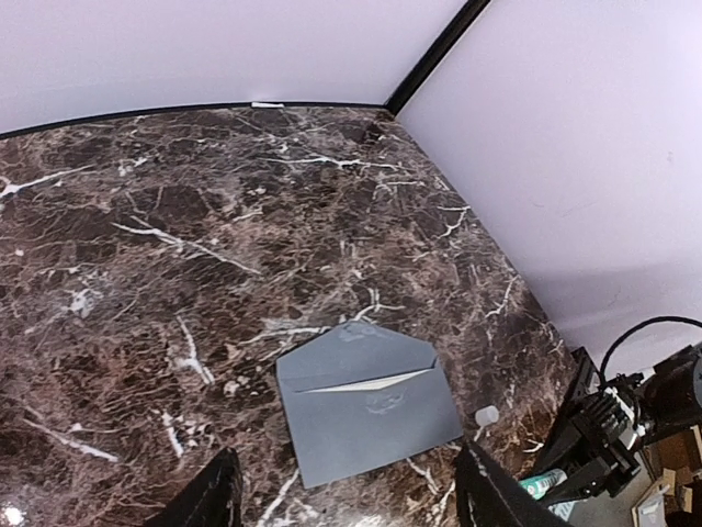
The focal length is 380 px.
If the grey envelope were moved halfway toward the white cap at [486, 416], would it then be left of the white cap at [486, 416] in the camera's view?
yes
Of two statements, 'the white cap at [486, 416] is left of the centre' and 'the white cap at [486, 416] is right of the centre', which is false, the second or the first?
the first
